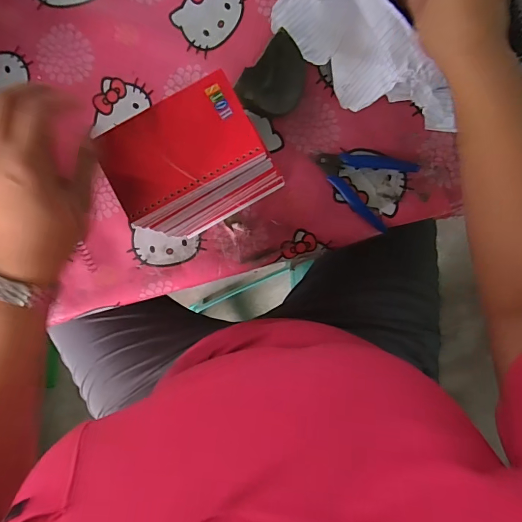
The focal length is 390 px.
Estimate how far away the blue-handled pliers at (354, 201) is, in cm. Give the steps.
Edges: (314, 158), (419, 168)
True size across the line of sight ≈ 12.2 cm
Size in the image = √((419 − 314)² + (168 − 158)²) = 105 px
Depth = focal length × true size ÷ size in the image = 390 × 12.2 ÷ 105 = 45.3 cm
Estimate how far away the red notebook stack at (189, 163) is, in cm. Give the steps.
Edges: (118, 200), (253, 125)
True size across the line of sight ≈ 15.4 cm
Size in the image = √((253 − 118)² + (200 − 125)²) = 154 px
Depth = focal length × true size ÷ size in the image = 390 × 15.4 ÷ 154 = 39.0 cm
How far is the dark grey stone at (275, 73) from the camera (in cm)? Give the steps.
Edges: (298, 48), (245, 108)
True size across the line of sight ≈ 9.0 cm
Size in the image = √((298 − 245)² + (108 − 48)²) = 80 px
Depth = focal length × true size ÷ size in the image = 390 × 9.0 ÷ 80 = 43.9 cm
